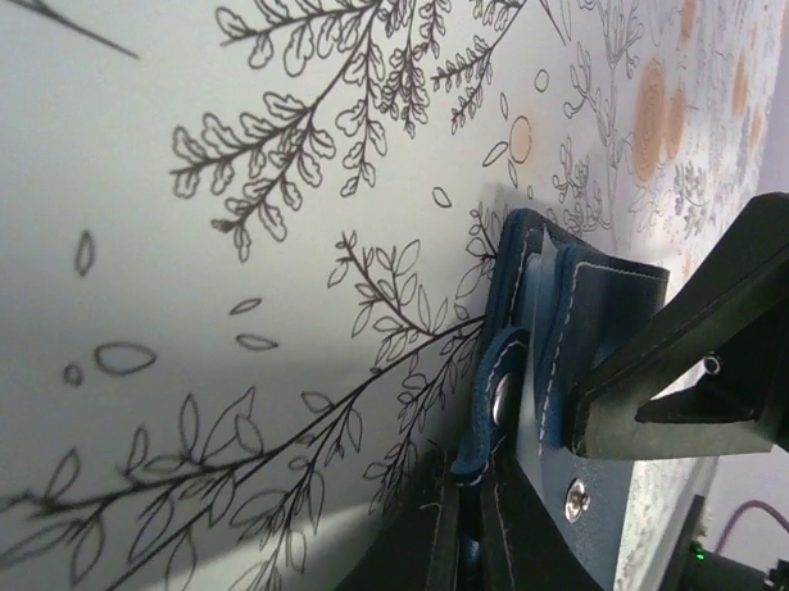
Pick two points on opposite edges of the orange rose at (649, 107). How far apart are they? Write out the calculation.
Actual size ≈ 3.9 cm
Opposite edges: (646, 181), (651, 61)
Size in pixels = √((651 − 646)² + (181 − 61)²) = 120 px
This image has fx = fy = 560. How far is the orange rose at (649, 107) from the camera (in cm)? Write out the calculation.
Distance = focal length × actual size / size in pixels = 560 × 3.9 / 120 = 18.2 cm
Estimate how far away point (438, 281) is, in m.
0.089
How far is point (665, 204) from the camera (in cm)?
22.4
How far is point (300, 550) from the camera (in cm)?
7.2
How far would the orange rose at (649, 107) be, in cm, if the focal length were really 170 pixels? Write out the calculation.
Distance = focal length × actual size / size in pixels = 170 × 3.9 / 120 = 5.5 cm
